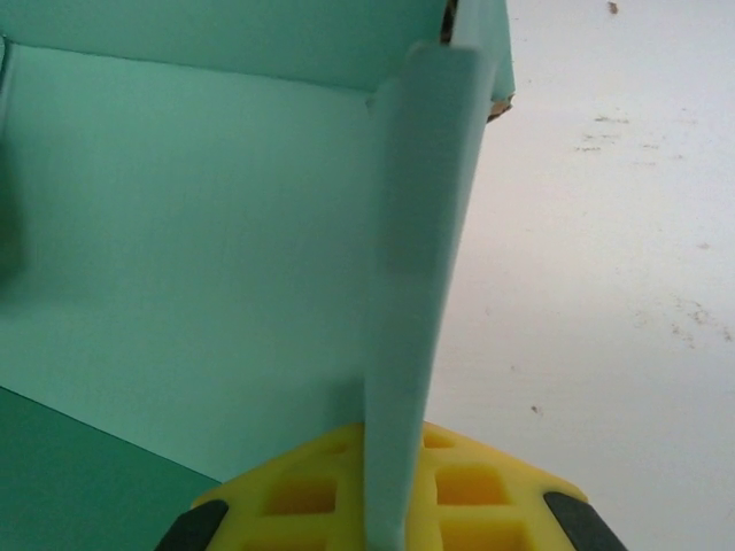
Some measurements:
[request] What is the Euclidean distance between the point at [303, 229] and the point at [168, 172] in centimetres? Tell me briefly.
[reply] I get 4.1 cm.
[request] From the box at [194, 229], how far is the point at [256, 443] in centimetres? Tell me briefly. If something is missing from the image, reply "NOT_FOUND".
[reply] Somewhere around 6.3 cm.
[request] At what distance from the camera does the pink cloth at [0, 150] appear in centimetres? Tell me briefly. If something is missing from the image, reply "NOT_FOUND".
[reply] NOT_FOUND
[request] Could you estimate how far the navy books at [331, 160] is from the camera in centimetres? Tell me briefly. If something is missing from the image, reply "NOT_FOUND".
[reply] NOT_FOUND
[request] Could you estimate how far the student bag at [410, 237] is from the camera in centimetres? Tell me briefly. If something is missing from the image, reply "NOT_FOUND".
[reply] NOT_FOUND
